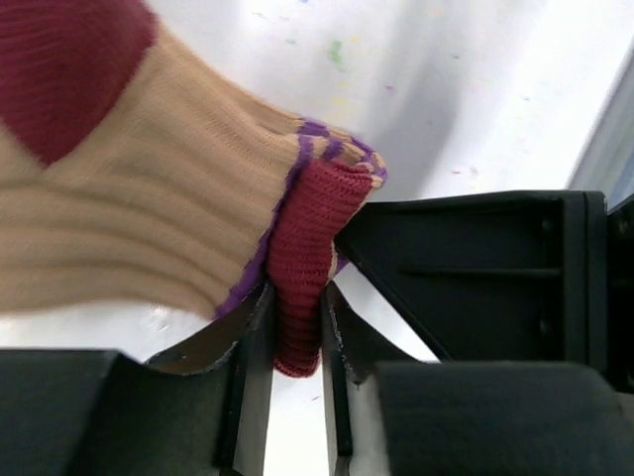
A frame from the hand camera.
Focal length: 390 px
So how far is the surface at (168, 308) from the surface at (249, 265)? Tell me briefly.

Estimated: 32 mm.

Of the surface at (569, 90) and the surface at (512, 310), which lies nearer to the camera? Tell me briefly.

The surface at (512, 310), it seems.

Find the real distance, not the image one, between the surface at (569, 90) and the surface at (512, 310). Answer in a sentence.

It comes to 179 mm.

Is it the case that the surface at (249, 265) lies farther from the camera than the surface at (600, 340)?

yes

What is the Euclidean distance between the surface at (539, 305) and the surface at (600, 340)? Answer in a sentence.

My estimate is 19 mm.

